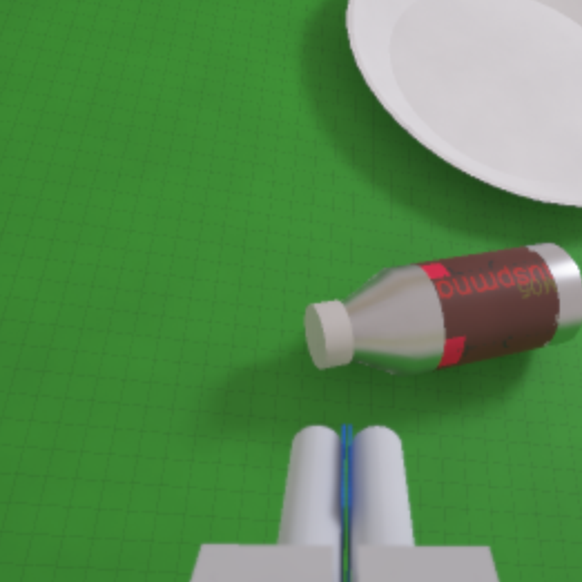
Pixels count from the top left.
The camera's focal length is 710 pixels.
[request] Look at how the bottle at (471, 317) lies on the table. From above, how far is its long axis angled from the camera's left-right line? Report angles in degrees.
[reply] roughly 15°
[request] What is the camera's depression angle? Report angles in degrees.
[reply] roughly 59°
